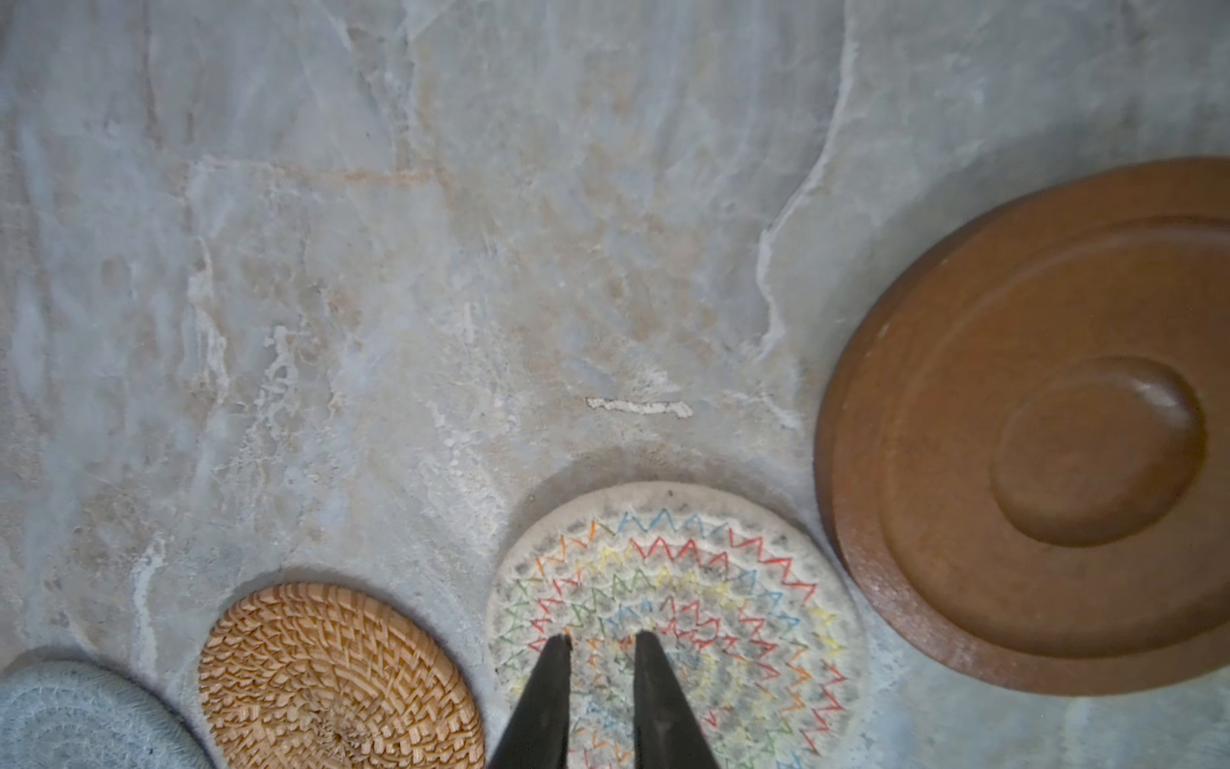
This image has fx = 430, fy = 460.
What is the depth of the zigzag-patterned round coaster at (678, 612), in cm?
12.0
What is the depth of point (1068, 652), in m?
0.11
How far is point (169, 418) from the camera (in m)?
0.14
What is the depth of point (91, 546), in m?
0.16
